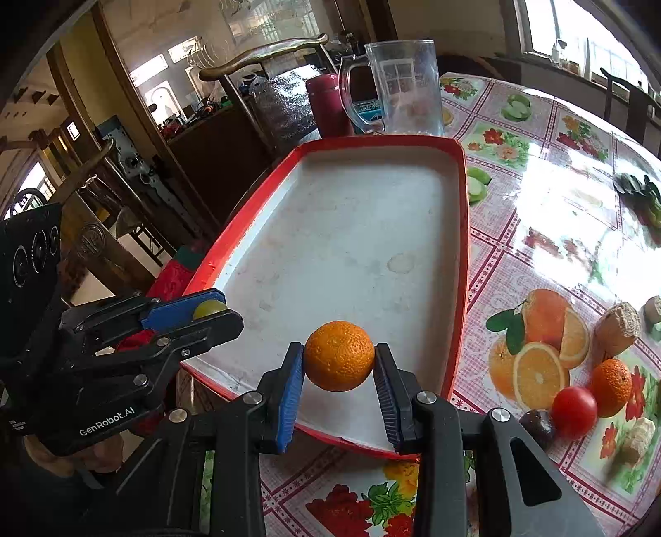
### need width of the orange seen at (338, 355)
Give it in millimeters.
32 mm

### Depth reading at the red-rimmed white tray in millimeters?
219 mm

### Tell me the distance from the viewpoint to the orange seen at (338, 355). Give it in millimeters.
106 mm

